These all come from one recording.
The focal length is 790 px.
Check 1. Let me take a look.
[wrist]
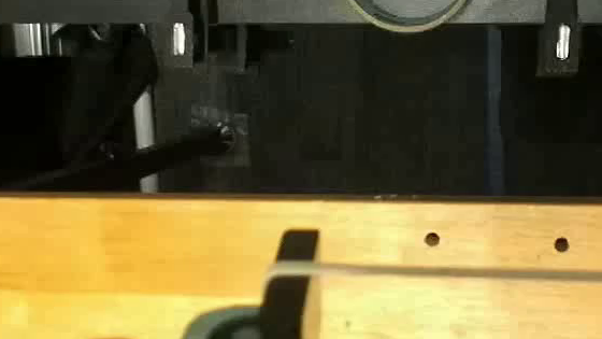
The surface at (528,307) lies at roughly 47.8cm from the camera.
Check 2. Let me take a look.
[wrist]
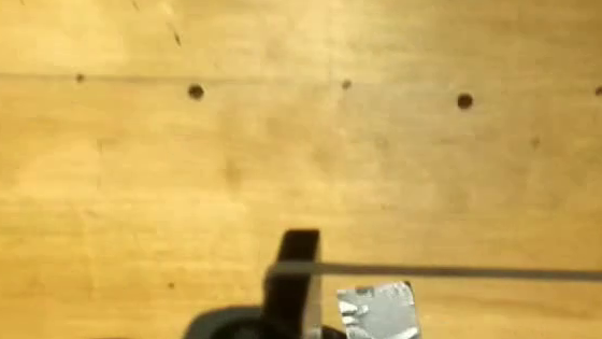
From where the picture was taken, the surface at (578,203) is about 46.4cm away.
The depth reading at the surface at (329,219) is 49.4cm.
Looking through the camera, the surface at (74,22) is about 46.5cm away.
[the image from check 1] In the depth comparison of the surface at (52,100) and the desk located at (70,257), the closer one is the desk located at (70,257).
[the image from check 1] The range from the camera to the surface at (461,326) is 49.4cm.
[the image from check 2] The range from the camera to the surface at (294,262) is 14.3cm.
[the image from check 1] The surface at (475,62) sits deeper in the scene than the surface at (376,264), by 82.2cm.
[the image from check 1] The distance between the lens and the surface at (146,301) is 55.1cm.
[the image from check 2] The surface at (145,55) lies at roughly 46.7cm from the camera.
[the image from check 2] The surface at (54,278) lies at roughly 54.4cm from the camera.
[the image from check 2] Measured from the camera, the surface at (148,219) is 51.6cm away.
